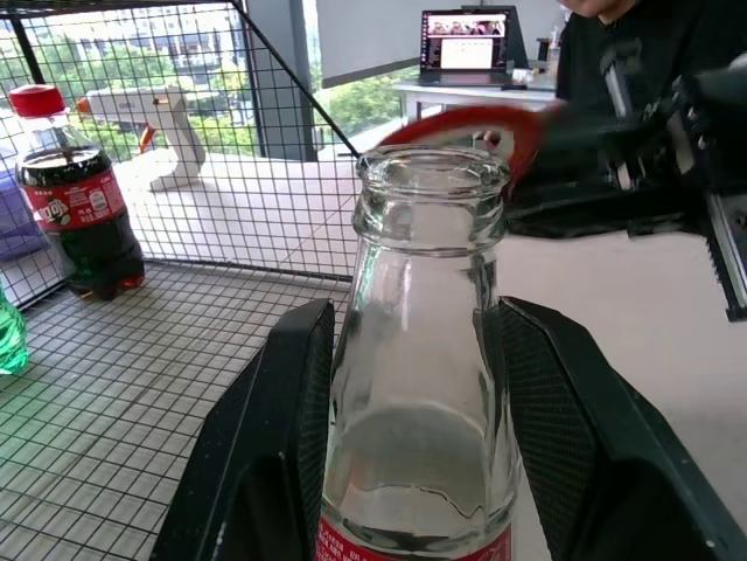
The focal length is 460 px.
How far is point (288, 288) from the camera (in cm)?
36.2
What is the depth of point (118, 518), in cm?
20.3
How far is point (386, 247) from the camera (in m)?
0.09
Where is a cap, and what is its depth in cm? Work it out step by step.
Position in the image: (35, 99)
Edges: (36, 84), (36, 116)
Size in pixels = 116 − 84 = 32 px
Actual size ≈ 2.2 cm
Depth = focal length × actual size / size in pixels = 460 × 2.2 / 32 = 31.6 cm
